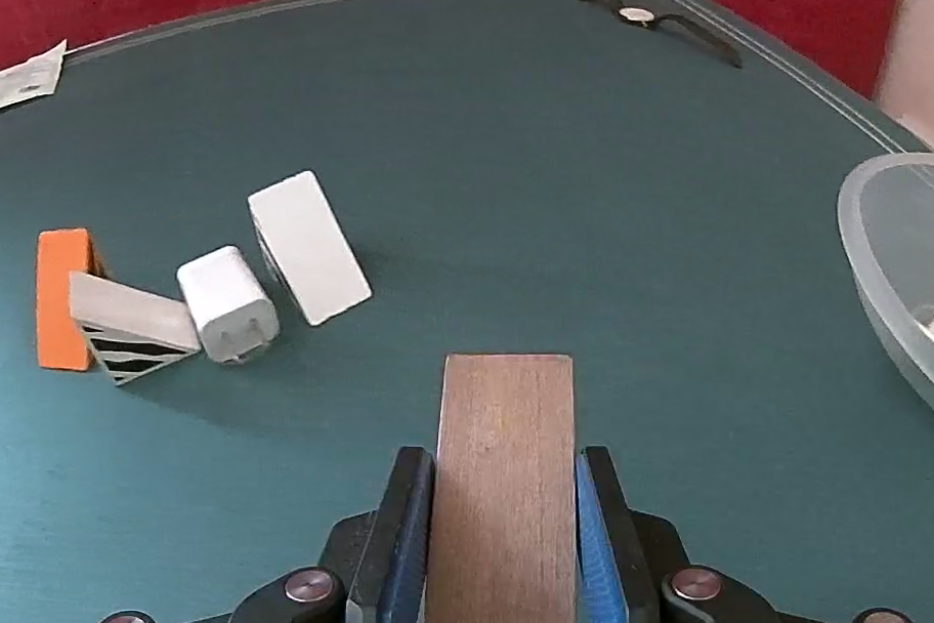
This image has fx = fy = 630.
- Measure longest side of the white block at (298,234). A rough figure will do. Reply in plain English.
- The estimate for the length of the white block at (298,234) is 59 mm.
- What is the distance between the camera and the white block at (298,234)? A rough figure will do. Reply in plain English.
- The white block at (298,234) appears at a camera distance of 245 mm.
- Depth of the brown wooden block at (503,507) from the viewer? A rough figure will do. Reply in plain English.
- The image puts the brown wooden block at (503,507) at a depth of 111 mm.
